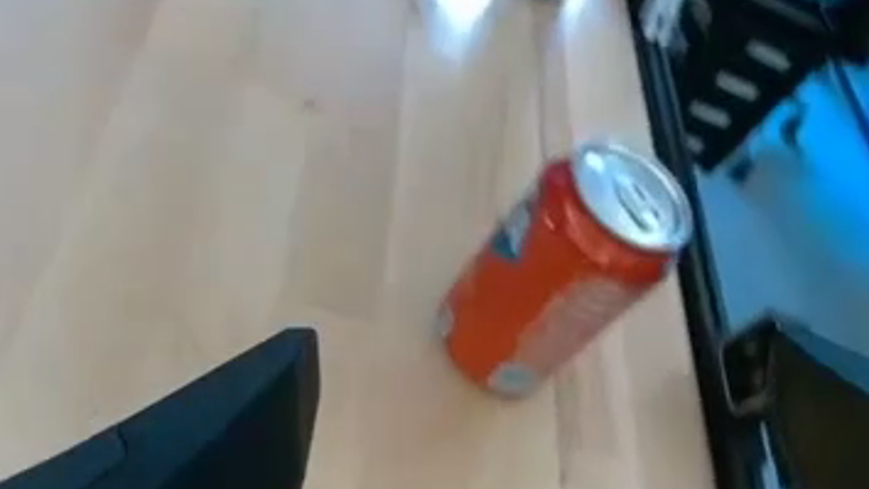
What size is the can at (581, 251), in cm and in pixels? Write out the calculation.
Real size ~ 12.8 cm
Endpoints: (475, 383), (653, 163)
Apparent size = sqrt((653 - 475)**2 + (383 - 163)**2) = 283 px
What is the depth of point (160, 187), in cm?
36.1
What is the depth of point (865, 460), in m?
0.084
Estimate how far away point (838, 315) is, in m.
1.980
